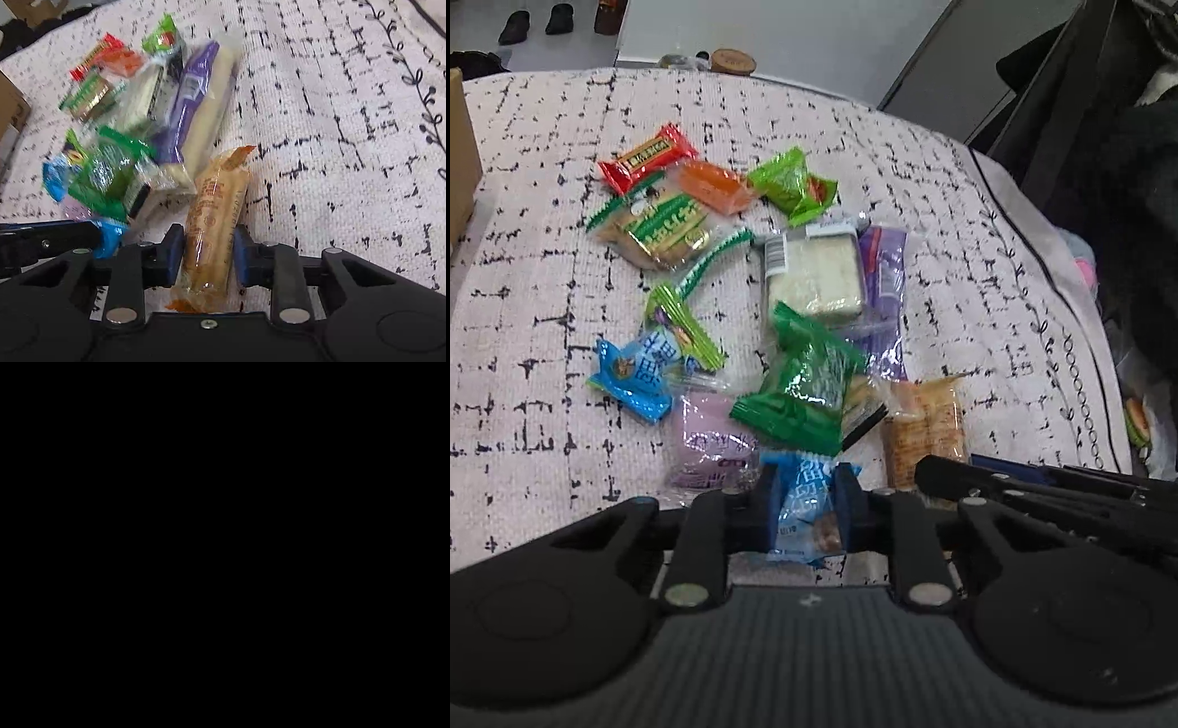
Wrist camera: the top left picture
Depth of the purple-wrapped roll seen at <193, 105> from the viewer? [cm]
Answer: 20.0 cm
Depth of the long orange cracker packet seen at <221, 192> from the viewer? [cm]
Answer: 14.5 cm
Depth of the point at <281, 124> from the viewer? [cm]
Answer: 18.5 cm
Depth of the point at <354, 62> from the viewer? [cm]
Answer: 20.3 cm
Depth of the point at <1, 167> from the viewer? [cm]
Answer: 28.1 cm
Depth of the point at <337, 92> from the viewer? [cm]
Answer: 20.0 cm
